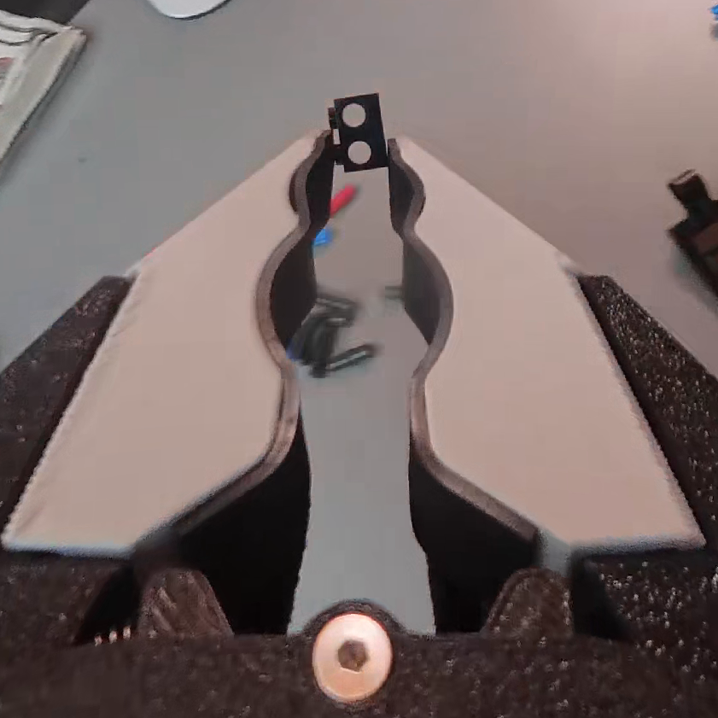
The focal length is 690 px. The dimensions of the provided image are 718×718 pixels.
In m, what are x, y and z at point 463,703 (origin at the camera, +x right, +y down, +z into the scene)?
(0.008, 0.023, 0.055)

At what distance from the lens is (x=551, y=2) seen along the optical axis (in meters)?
0.239

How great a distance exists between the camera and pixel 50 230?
0.314 metres

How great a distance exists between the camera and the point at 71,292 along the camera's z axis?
297 millimetres

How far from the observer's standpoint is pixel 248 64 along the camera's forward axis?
0.962 feet

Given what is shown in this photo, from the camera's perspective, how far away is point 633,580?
0.066m

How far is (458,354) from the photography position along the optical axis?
85 millimetres

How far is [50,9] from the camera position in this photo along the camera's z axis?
0.368m

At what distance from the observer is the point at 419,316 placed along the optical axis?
4.49 inches

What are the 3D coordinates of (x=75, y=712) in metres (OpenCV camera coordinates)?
(-0.020, 0.024, 0.056)

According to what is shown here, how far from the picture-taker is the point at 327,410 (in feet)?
0.772

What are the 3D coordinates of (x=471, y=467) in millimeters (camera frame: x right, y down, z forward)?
(12, 10, 74)
